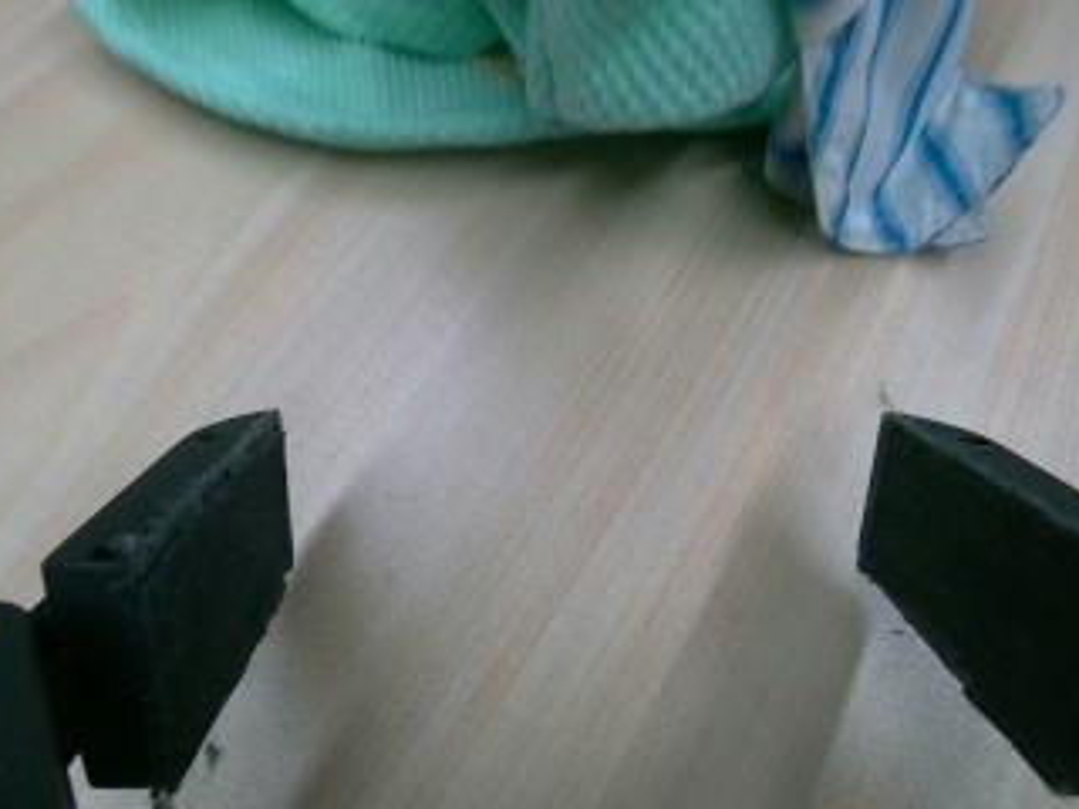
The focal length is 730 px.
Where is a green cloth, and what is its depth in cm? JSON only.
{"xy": [365, 75], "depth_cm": 14.1}
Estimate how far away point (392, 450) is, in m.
0.113
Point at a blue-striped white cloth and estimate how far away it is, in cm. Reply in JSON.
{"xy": [901, 139], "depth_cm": 12.3}
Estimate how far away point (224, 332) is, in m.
0.122
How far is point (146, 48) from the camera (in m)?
0.139
